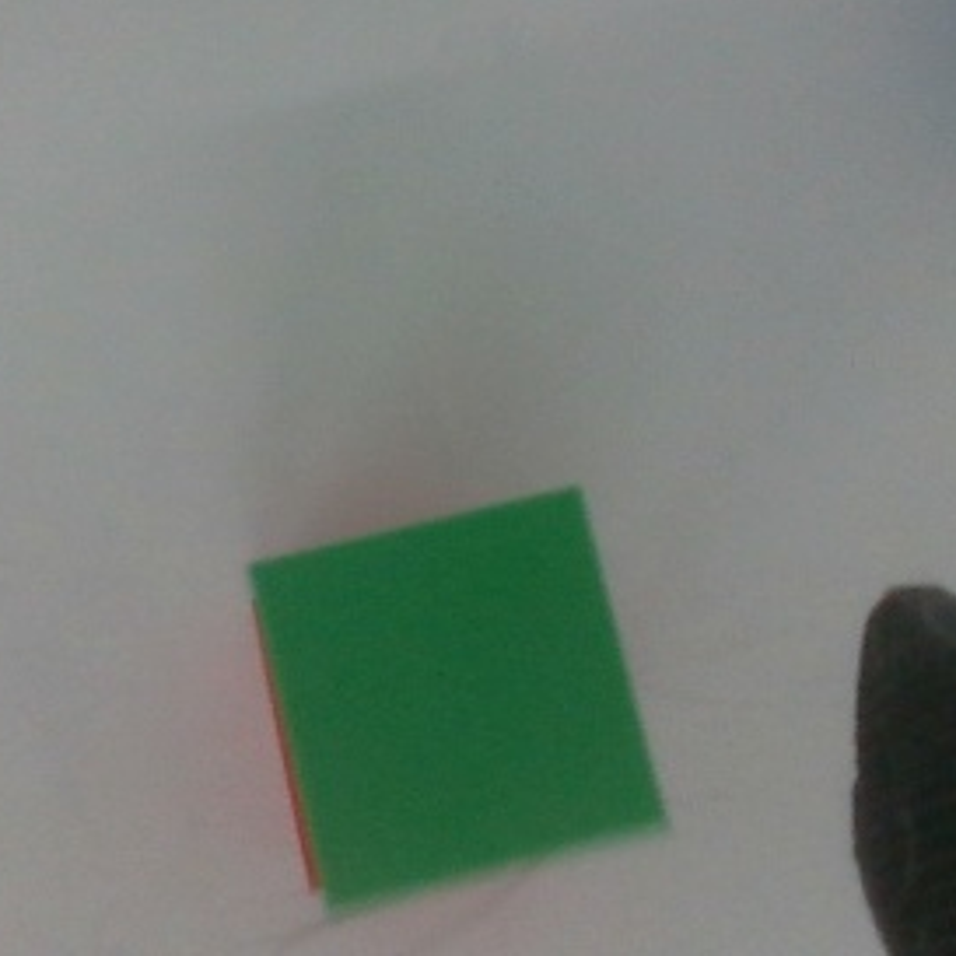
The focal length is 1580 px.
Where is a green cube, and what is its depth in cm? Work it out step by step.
Location: (453, 695)
Opposite edges: (405, 526), (493, 869)
Apparent size = √((493 - 405)² + (869 - 526)²) = 354 px
Actual size ≈ 4.5 cm
Distance from the camera = focal length · actual size / apparent size = 1580 · 4.5 / 354 = 20.1 cm
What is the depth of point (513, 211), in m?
0.33
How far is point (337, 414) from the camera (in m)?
0.32
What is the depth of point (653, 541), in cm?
31.9
